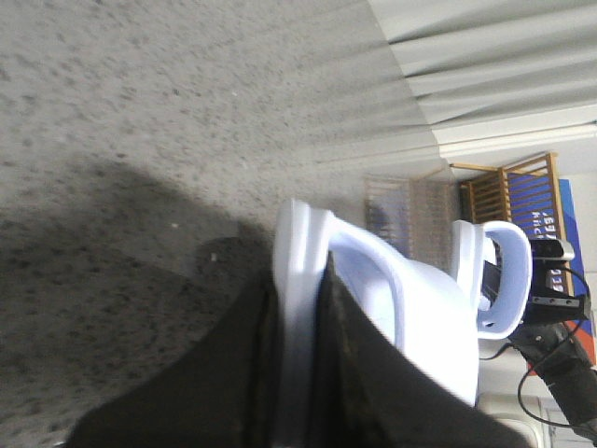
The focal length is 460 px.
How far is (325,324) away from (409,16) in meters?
0.611

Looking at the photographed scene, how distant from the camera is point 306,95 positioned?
35.6cm

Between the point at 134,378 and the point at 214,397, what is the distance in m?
0.123

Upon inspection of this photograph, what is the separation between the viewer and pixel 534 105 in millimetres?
928

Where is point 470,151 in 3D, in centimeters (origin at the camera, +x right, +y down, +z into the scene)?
(41.7, -12.6, 111.9)

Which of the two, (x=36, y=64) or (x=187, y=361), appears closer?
(x=187, y=361)

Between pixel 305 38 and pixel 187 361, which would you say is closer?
pixel 187 361

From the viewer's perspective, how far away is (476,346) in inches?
7.55

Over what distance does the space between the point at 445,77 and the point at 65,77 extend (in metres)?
0.749

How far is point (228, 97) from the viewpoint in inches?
9.77

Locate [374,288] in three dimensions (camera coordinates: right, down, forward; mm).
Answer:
(31, 35, 188)

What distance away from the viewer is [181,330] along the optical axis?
0.642 ft

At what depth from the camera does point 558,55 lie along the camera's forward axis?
743 mm

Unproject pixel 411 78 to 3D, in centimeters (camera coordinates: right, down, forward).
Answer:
(19.7, -21.7, 80.2)

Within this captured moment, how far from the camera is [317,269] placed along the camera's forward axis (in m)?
0.119

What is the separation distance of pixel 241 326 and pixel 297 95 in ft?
0.883

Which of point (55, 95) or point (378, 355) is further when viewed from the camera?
point (55, 95)

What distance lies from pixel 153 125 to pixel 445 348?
0.146 metres

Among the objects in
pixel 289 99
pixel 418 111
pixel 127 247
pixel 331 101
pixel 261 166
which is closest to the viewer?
pixel 127 247

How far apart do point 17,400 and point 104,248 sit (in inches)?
2.07

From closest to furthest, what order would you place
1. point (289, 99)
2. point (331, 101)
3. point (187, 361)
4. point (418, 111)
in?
point (187, 361), point (289, 99), point (331, 101), point (418, 111)

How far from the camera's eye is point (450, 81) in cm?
81.4

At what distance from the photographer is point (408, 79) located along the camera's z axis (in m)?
0.804
